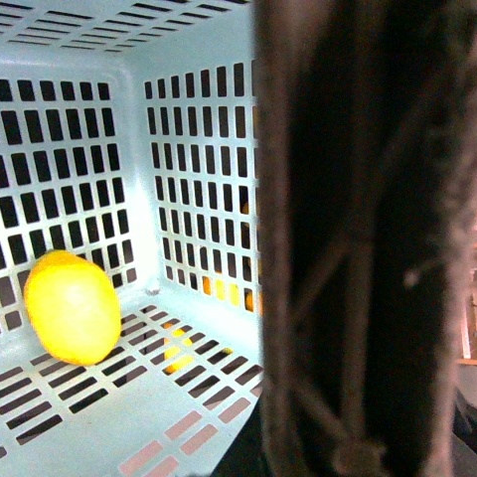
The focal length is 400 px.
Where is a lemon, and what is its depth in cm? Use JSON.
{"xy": [72, 307], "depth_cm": 27.5}
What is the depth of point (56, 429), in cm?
24.4
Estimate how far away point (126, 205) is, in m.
0.341
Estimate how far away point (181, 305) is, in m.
0.356
